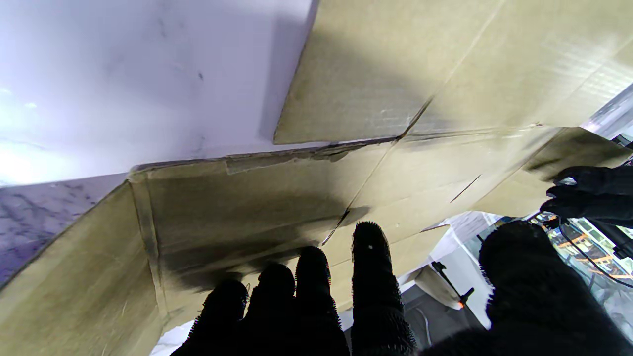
how much farther the spot at pixel (597, 32) is than the spot at pixel (42, 231)	0.048 m
depth to the spot at pixel (314, 44)	0.066 m
nearest pick (the spot at pixel (610, 181), the spot at pixel (395, 156))	the spot at pixel (395, 156)
range to the spot at pixel (418, 156)	0.131 m
the spot at pixel (518, 105) distance from viewpoint	0.141 m
d(the spot at pixel (418, 156), the spot at pixel (597, 32))	0.096 m
the spot at pixel (610, 181) to the spot at pixel (395, 156) straight line	0.203 m
